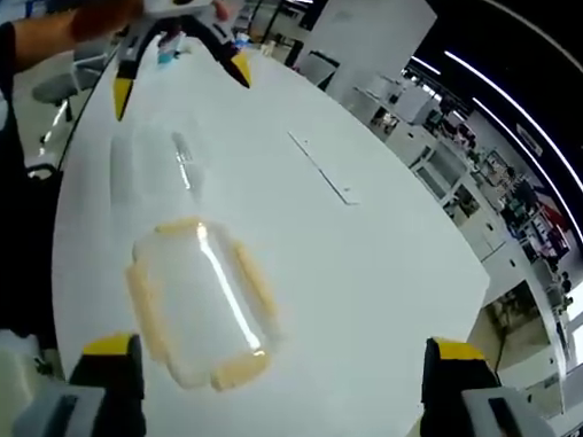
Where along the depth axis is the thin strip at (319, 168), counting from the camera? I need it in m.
around 0.608 meters
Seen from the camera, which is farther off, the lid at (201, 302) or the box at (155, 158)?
the box
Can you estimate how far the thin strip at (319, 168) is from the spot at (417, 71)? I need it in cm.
around 708.4 centimeters
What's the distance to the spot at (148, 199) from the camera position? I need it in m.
around 0.330 meters
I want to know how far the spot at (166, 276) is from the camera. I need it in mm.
around 266 millimeters
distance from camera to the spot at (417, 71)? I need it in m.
around 5.228 meters
